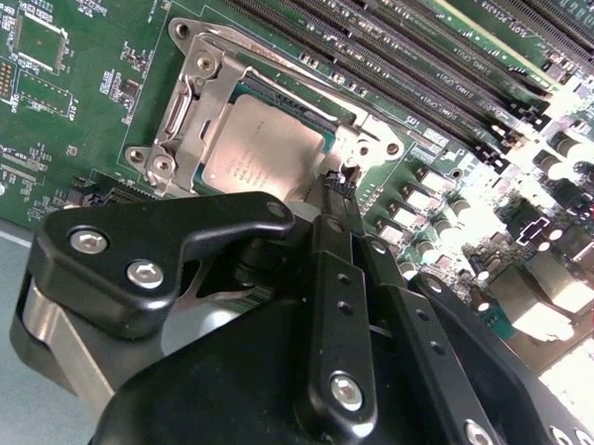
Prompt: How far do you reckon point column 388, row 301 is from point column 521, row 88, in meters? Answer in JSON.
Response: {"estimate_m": 0.108}

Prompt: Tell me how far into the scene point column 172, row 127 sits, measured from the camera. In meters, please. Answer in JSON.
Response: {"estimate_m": 0.156}

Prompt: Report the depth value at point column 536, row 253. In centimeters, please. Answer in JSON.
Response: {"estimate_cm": 19.4}

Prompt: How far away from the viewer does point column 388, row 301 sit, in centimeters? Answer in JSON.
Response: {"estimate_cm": 9.7}

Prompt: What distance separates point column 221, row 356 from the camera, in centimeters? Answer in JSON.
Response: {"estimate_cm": 6.9}

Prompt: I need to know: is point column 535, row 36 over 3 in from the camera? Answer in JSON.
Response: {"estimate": true}

